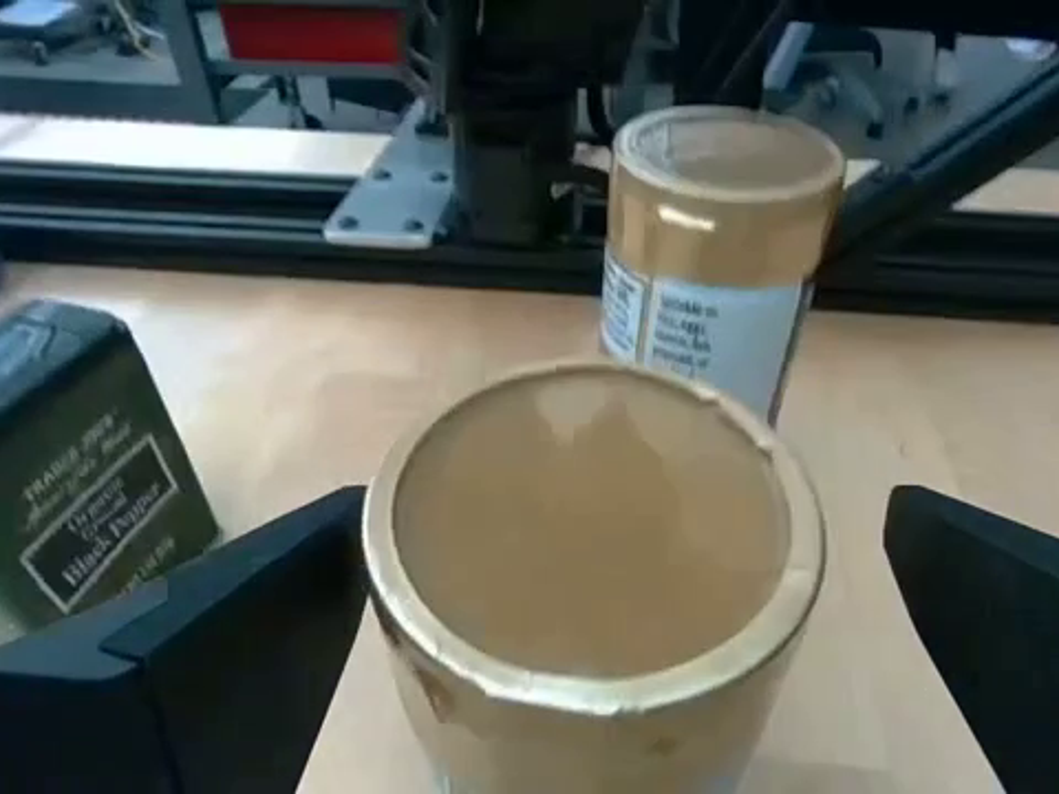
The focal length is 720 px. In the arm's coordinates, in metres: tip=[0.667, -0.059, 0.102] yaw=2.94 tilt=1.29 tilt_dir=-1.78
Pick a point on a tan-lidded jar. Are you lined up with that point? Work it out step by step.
Tan-lidded jar: at (596, 537)
Spot straight below the gripper: below the picture
Error right in the picture ≈ -0.004 m
Error up in the picture ≈ 0.006 m
Picture right, in the arm's axes = (cos(yaw), sin(yaw)) = (cos(2.94), sin(2.94)) = (-0.980, 0.200)
Picture up, in the arm's axes = (-sin(yaw), cos(yaw)) = (-0.200, -0.980)
Move = error right × picture right + error up × picture up = -0.004 × (-0.980, 0.200) + 0.006 × (-0.200, -0.980) = (0.003, -0.007) m
Goal = tip + move = (0.667, -0.059) + (0.003, -0.007) = (0.670, -0.066) m
Distance to move = √(0.003² + (-0.007)²) = 0.008 m
Lined up (within 0.02 m)? 0.008 < 0.02, so yes
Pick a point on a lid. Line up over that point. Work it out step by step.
Lid: at (711, 153)
Spot straight below the gripper: below the picture
Error right in the picture ≈ 0.029 m
Error up in the picture ≈ 0.114 m
Picture right, in the arm's axes = (cos(yaw), sin(yaw)) = (cos(2.94), sin(2.94)) = (-0.980, 0.200)
Picture up, in the arm's axes = (-sin(yaw), cos(yaw)) = (-0.200, -0.980)
Move = error right × picture right + error up × picture up = 0.029 × (-0.980, 0.200) + 0.114 × (-0.200, -0.980) = (-0.051, -0.106) m
Goal = tip + move = (0.667, -0.059) + (-0.051, -0.106) = (0.616, -0.165) m
Distance to move = √((-0.051)² + (-0.106)²) = 0.118 m
Lined up already (within 0.02 m)? 0.118 ≥ 0.02, so no
